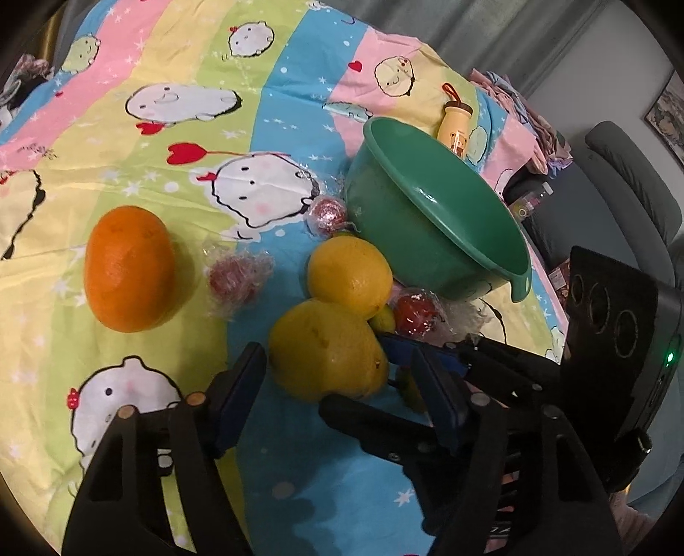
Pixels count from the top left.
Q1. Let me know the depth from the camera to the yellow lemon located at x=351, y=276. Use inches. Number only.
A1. 5.7

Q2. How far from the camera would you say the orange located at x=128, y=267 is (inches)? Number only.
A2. 3.3

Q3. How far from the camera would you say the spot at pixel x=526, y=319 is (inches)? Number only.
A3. 11.8

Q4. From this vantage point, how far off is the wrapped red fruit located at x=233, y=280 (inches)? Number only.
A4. 5.1

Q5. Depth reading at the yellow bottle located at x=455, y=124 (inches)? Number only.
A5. 16.9

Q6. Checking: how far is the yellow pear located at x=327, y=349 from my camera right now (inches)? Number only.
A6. 4.2

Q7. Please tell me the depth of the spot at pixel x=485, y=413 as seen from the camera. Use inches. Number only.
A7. 2.5

